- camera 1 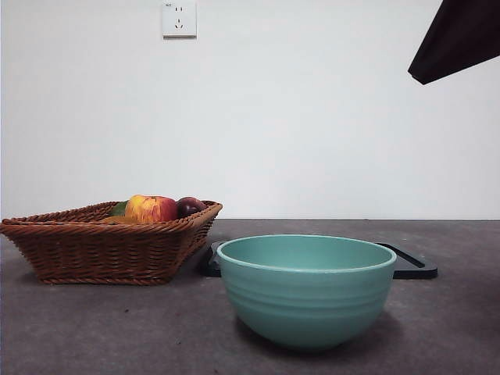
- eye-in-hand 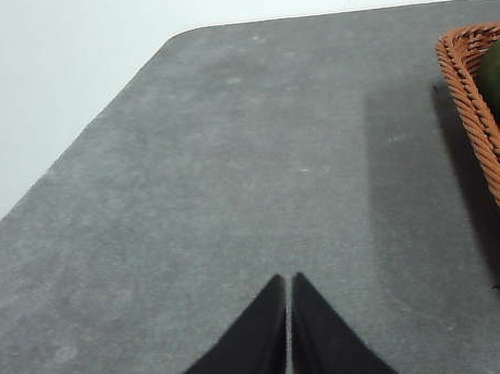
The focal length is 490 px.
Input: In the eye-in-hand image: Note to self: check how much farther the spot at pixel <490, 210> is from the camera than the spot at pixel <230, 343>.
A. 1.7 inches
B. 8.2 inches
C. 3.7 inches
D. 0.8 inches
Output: B
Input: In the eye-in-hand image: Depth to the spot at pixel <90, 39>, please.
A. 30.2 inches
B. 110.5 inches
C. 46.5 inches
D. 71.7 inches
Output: A
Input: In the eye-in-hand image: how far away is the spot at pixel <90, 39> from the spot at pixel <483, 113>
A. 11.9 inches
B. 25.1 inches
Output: B
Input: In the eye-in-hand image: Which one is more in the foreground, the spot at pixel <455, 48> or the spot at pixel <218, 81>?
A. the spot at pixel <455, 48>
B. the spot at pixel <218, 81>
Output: A
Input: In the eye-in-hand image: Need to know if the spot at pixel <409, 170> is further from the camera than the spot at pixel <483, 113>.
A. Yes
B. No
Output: A
